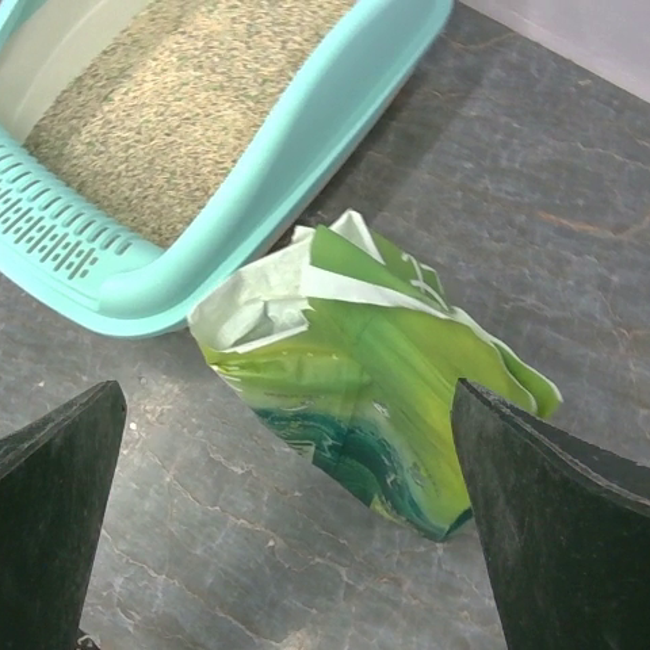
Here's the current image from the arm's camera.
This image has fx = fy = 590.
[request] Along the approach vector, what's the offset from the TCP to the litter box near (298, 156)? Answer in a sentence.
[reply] Counting only the direction the gripper points, the litter box near (298, 156) is ahead of the jaw tips by 12.0 in.
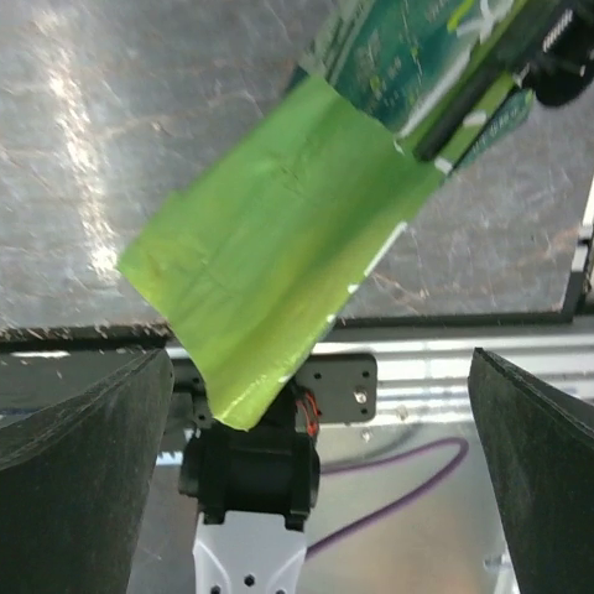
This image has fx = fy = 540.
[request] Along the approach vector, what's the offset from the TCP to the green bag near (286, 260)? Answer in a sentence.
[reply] Counting only the direction the gripper points, the green bag near (286, 260) is ahead of the jaw tips by 2.5 in.
